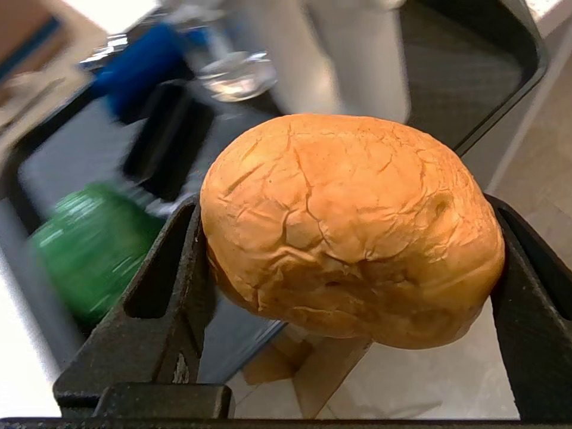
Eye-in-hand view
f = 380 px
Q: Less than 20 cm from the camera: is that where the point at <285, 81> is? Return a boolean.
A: false
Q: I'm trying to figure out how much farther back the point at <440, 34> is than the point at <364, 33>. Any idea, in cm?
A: Something like 8.3 cm.
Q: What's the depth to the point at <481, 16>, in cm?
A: Roughly 28.3 cm from the viewpoint.
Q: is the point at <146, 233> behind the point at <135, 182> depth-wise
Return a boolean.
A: false
